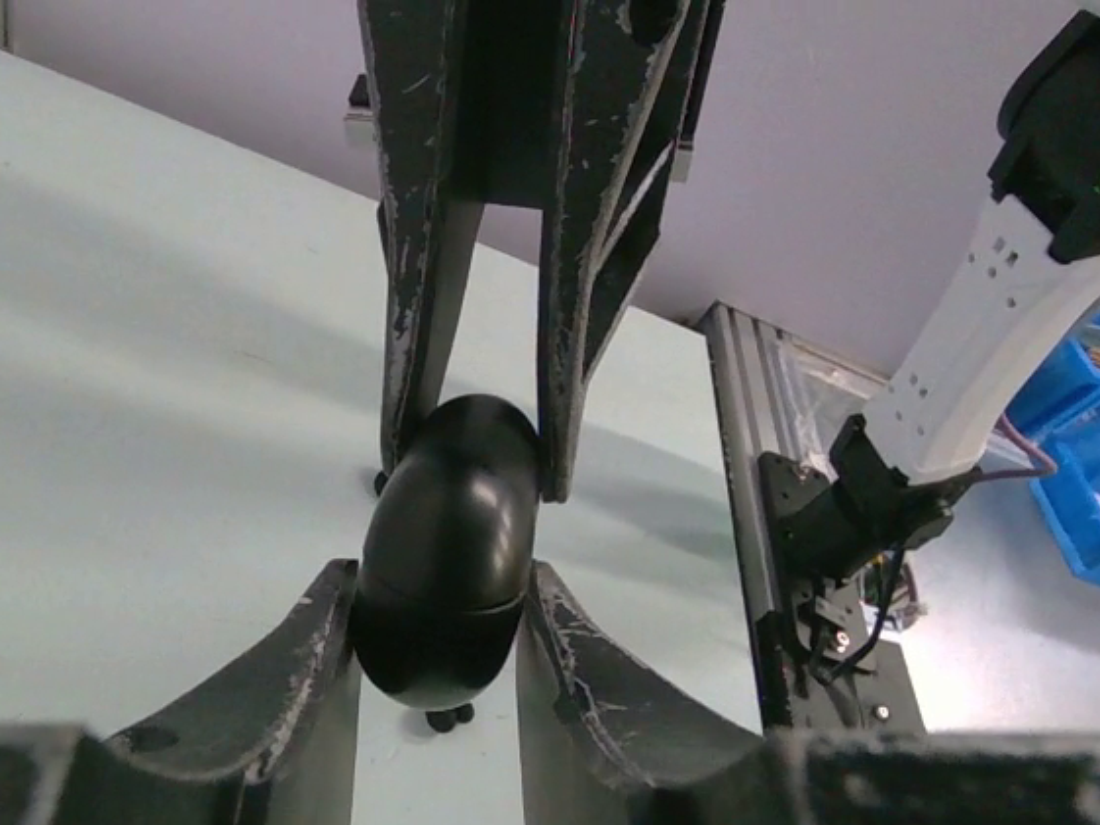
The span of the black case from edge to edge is twenty-five millimetres.
